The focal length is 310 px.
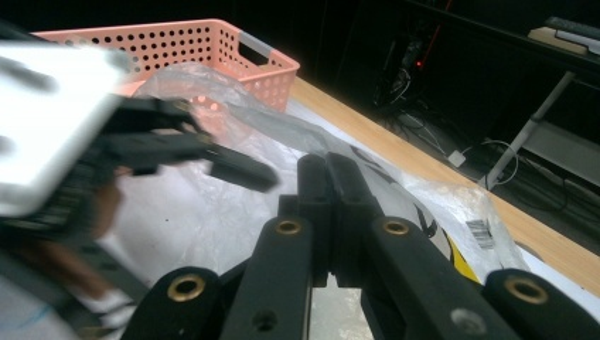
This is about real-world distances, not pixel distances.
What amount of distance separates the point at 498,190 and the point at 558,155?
29.2 centimetres

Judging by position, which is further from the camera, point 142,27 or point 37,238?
point 142,27

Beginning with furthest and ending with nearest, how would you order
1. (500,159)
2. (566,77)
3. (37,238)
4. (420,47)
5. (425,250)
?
(420,47)
(500,159)
(566,77)
(37,238)
(425,250)

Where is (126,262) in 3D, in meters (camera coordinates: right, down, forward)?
(-0.142, 0.077, 0.252)

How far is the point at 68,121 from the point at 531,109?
5.410 feet

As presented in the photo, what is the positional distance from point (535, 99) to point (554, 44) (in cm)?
54.0

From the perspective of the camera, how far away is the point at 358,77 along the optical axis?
4.881 ft

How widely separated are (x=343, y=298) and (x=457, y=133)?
1712 mm

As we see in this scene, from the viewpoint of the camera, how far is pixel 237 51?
0.494m

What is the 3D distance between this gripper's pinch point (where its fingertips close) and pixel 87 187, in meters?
0.102

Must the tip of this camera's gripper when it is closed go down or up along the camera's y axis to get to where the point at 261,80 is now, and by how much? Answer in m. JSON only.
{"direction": "up", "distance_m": 0.114}

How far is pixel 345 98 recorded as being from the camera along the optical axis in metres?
1.556

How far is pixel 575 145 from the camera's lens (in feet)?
4.190

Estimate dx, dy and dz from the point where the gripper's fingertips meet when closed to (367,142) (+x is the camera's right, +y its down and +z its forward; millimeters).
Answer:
(95, -48, 360)

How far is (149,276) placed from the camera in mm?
245

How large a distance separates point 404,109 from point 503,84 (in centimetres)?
57.8

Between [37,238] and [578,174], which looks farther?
[578,174]

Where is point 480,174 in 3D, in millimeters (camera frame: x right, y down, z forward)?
(924, 27, 1563)

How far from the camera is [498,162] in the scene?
56.64 inches

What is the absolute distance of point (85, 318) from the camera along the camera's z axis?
0.118m

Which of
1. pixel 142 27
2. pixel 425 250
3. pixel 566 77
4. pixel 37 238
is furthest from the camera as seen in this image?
pixel 566 77

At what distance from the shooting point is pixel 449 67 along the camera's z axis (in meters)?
1.709

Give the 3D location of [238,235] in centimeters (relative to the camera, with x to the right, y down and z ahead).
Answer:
(-5.7, 6.2, 28.8)

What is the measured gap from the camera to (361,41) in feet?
4.471

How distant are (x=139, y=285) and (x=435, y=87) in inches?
77.79

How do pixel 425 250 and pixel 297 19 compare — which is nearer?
pixel 425 250

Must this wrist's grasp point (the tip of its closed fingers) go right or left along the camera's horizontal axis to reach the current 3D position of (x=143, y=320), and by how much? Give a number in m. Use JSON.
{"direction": "left", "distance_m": 0.034}
